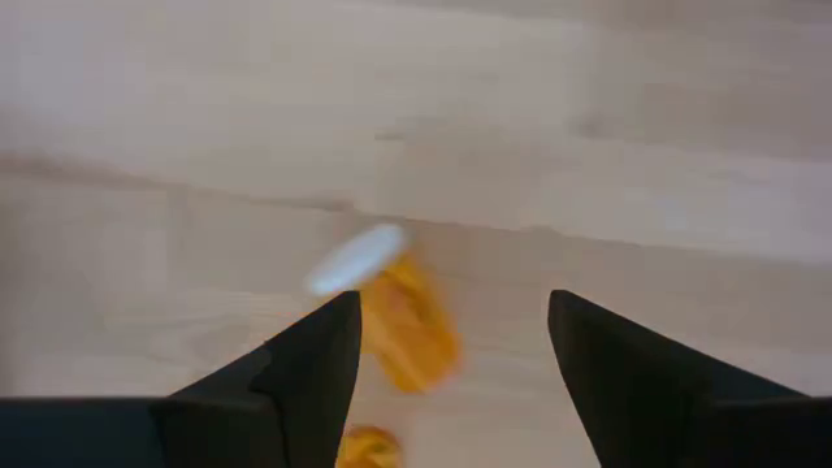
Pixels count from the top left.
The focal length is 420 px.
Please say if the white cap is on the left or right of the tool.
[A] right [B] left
[B]
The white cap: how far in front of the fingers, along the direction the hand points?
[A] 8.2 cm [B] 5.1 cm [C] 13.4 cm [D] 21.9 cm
[A]
